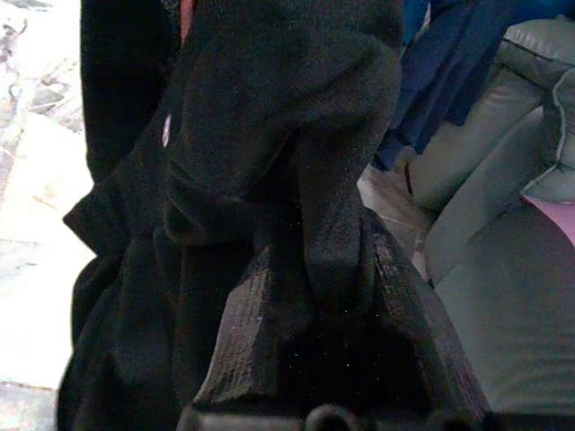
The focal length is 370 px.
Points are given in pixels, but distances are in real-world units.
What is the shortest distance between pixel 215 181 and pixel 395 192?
110.1 cm

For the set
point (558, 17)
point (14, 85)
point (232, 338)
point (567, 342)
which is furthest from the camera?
point (14, 85)

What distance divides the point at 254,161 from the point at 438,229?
35.16 inches

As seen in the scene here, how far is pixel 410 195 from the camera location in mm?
1100

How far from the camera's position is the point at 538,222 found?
1.882 ft

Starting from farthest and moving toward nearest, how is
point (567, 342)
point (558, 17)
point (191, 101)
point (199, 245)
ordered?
point (558, 17) → point (567, 342) → point (199, 245) → point (191, 101)

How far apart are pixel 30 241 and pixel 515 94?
1.06 metres

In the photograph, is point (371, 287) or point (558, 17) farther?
point (558, 17)

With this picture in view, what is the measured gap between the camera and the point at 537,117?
0.65 m

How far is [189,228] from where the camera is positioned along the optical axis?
10.2 centimetres

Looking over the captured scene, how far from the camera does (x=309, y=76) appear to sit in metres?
0.07

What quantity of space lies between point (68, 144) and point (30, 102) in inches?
7.49

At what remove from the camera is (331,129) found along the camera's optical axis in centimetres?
6.7

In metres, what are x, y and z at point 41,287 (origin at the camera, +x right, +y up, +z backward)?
(-0.500, -0.157, -0.741)

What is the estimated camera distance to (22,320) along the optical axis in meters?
0.70

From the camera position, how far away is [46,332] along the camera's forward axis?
2.289 ft

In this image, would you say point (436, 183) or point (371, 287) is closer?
point (371, 287)

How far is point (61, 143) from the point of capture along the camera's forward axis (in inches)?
37.50

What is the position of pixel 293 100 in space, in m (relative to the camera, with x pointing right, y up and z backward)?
(0.001, 0.020, -0.067)

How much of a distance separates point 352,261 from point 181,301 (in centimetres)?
6.0

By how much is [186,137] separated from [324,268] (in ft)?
0.15

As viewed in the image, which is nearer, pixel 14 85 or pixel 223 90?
pixel 223 90

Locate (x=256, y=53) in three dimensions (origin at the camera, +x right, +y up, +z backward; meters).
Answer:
(-0.006, 0.030, -0.070)
